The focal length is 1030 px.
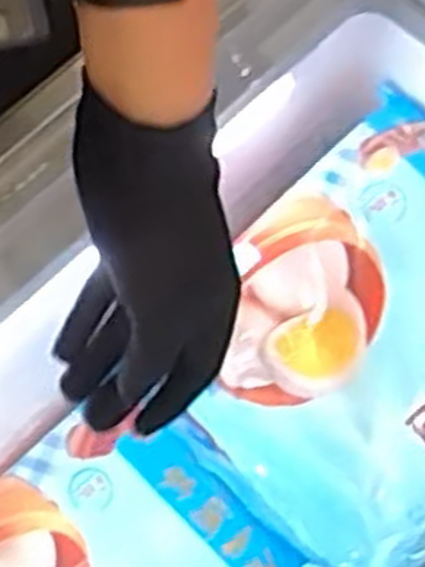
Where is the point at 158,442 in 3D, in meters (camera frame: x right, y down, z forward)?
(-0.034, 0.101, 0.651)

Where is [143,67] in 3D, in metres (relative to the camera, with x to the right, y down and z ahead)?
(-0.025, -0.078, 0.373)

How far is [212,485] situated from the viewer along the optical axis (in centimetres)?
64.3

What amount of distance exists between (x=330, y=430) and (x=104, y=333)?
169 millimetres

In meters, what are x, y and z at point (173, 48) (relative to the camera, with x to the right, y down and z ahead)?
(-0.014, -0.084, 0.370)

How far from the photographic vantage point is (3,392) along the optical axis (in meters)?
0.61

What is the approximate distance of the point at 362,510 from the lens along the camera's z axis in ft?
1.88

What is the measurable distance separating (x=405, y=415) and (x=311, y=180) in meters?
0.15

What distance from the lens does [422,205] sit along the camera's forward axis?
2.043 feet

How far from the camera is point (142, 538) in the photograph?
0.63 metres

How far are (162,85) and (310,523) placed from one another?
309 mm

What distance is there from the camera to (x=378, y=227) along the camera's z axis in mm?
619

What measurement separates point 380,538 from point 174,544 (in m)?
0.13

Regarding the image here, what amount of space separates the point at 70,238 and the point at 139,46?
158 millimetres

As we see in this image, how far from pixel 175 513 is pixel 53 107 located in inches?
10.91

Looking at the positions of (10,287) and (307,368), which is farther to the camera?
(307,368)

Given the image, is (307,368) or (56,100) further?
(307,368)

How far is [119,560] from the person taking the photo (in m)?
0.63

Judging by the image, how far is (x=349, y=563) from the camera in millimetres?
577

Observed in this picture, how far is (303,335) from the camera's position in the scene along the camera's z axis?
0.60m
